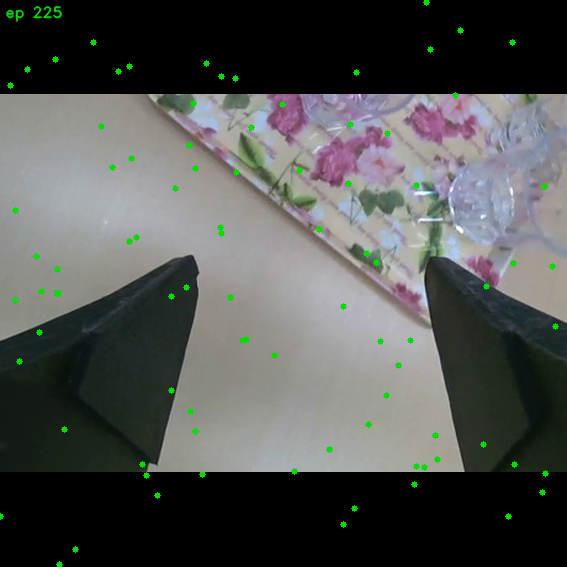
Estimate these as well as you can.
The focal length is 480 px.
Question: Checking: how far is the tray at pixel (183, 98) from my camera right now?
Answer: Depth: 12.1 inches.

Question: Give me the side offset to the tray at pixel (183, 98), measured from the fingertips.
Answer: For the tray at pixel (183, 98): 3.5 inches left.

